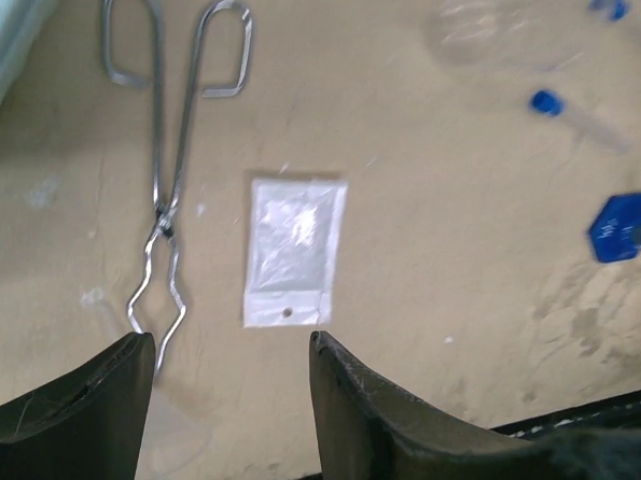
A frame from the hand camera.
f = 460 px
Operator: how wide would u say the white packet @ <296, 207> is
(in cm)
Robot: I'd estimate 5.6 cm.
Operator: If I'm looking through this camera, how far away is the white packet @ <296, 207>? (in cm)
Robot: It's 28.0 cm away.
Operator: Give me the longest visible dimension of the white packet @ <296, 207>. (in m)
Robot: That's around 0.096 m.
